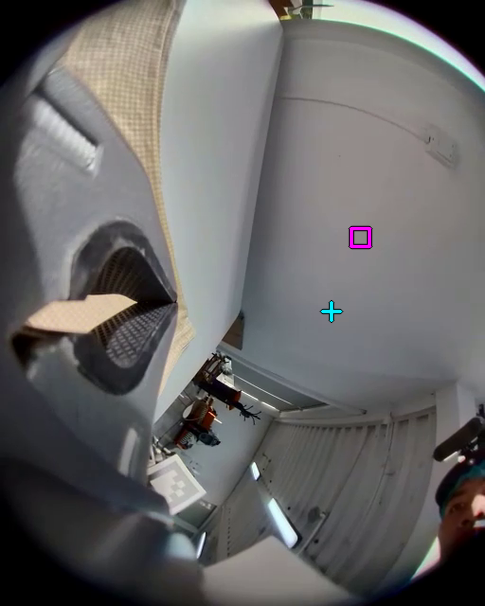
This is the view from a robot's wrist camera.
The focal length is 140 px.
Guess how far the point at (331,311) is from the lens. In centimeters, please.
62.4 centimetres
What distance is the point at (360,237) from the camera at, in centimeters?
37.7 centimetres
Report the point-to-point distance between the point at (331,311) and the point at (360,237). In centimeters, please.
36.2 centimetres
